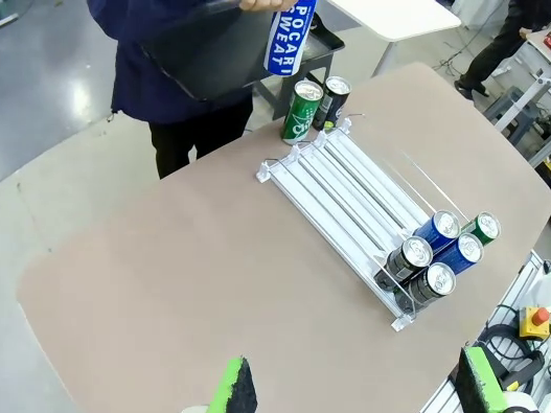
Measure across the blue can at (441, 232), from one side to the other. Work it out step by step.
Physical span ~ 4.8 cm
Opposite edges: (430, 219), (450, 243)
Apparent span = sqrt((450 - 430)**2 + (243 - 219)**2) = 31 px
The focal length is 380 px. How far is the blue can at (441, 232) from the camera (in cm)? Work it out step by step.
Distance = focal length * physical span / apparent span = 380 * 4.8 / 31 = 58.8 cm
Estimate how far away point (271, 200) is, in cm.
66.8
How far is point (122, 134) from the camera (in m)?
1.619
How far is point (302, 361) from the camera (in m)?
0.572
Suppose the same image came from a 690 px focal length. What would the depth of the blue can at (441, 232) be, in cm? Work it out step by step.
Distance = focal length * physical span / apparent span = 690 * 4.8 / 31 = 106.8 cm
